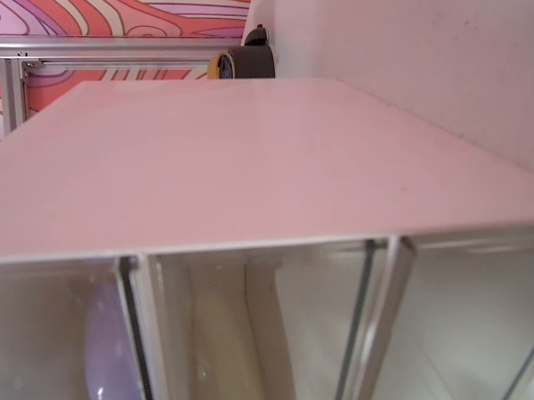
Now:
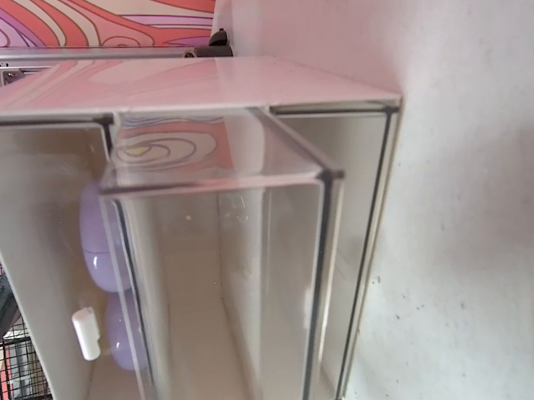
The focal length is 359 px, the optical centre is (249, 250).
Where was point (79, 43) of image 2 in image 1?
[102, 33]
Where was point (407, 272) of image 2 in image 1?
out of view
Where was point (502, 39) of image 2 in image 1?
out of view
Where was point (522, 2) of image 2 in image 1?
out of view
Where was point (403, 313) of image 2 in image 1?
out of view
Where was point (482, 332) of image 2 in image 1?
out of view
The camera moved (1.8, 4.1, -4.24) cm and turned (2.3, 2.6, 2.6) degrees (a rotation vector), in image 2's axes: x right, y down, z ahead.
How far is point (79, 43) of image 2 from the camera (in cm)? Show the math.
In image 1: (102, 33)
Lens distortion: small, but non-square pixels can throw off triangulation
Depth ≈ 59.5 cm
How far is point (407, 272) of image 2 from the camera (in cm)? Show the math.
In image 1: out of view, so can't triangulate
Depth ≈ 13.2 cm
